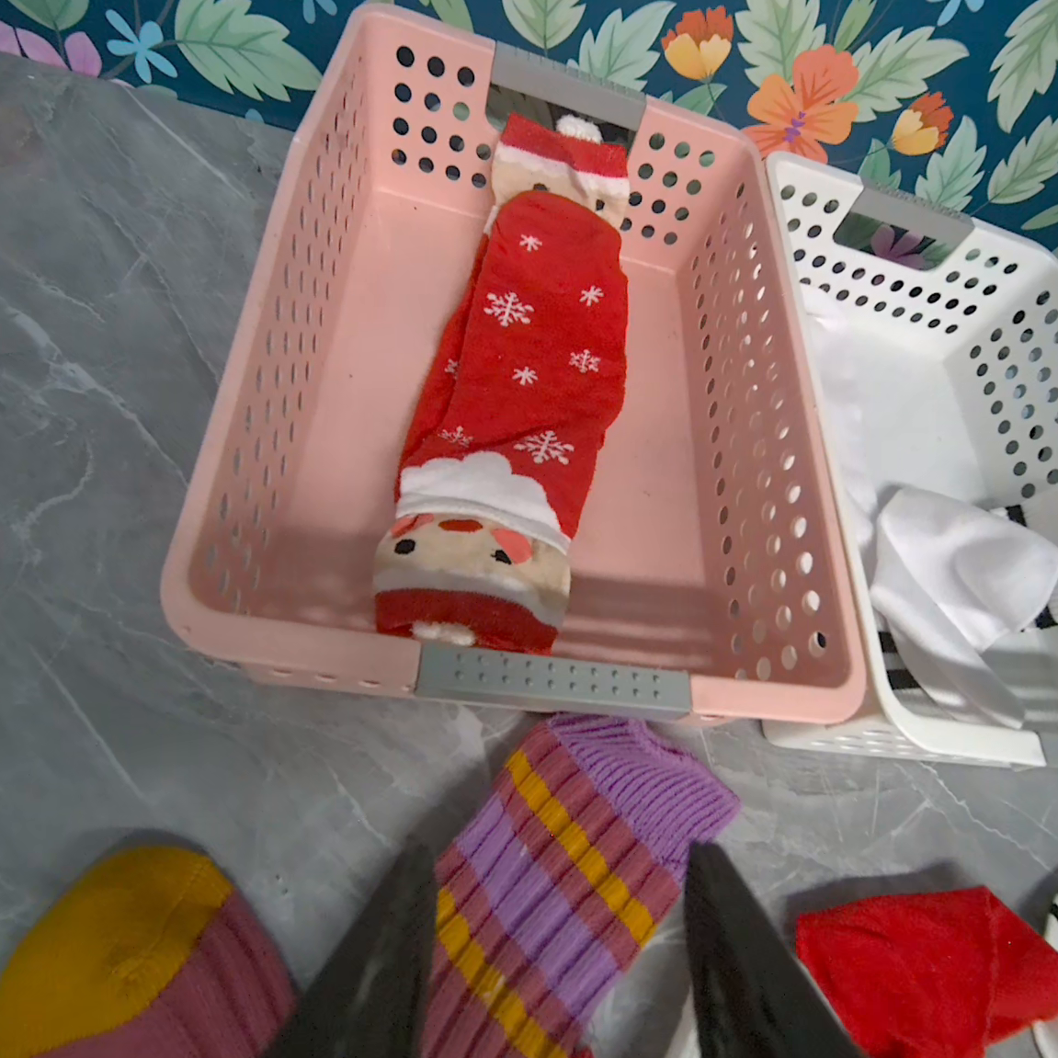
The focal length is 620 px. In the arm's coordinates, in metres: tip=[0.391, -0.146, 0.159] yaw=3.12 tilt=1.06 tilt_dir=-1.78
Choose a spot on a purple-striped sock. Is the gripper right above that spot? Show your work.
Purple-striped sock: at (560, 886)
Where the gripper would land: (445, 909)
Error right in the picture ≈ 0.039 m
Error up in the picture ≈ 0.006 m
Picture right, in the arm's axes = (cos(yaw), sin(yaw)) = (cos(3.12), sin(3.12)) = (-1.000, 0.022)
Picture up, in the arm's axes = (-sin(yaw), cos(yaw)) = (-0.022, -1.000)
Move = error right * picture right + error up * picture up = 0.039 * (-1.000, 0.022) + 0.006 * (-0.022, -1.000) = (-0.039, -0.005) m
Target = tip + move = (0.391, -0.146) + (-0.039, -0.005) = (0.352, -0.151) m
Distance to move = sqrt((-0.039)^2 + (-0.005)^2) = 0.039 m
Lined up (within 0.02 m)? 0.039 >= 0.02, so no
